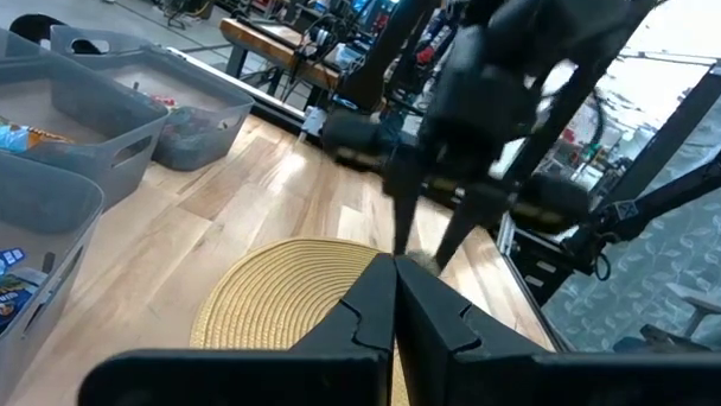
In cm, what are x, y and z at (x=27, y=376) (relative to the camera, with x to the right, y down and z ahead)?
(-17.9, 9.3, 20.4)

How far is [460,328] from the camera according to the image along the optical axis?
0.210ft

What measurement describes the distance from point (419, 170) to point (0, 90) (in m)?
0.460

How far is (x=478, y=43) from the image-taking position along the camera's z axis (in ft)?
0.925

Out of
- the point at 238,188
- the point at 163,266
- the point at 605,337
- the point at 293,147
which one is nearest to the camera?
the point at 163,266

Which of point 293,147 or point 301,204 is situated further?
point 293,147

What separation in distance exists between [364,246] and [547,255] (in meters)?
0.522

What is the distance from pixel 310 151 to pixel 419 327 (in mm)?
654

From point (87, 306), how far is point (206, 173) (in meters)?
0.243

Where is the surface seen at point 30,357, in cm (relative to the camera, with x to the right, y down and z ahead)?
(-17.9, 8.4, 20.6)

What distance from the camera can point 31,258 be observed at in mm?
264

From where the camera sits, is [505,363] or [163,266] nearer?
[505,363]

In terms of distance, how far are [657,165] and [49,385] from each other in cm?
250.0

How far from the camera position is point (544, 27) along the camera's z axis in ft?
0.785

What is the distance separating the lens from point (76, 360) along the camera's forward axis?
0.726 ft

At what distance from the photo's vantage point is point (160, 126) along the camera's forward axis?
35.8 centimetres

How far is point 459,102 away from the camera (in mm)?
252

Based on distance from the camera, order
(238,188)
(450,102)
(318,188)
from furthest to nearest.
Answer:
(318,188), (238,188), (450,102)

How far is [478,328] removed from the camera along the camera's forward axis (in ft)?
0.209

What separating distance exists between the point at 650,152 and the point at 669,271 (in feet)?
2.030

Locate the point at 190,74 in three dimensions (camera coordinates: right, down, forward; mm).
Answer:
(-270, -204, 610)

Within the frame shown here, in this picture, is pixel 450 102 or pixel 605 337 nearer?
pixel 450 102

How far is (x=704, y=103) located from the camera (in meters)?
1.835
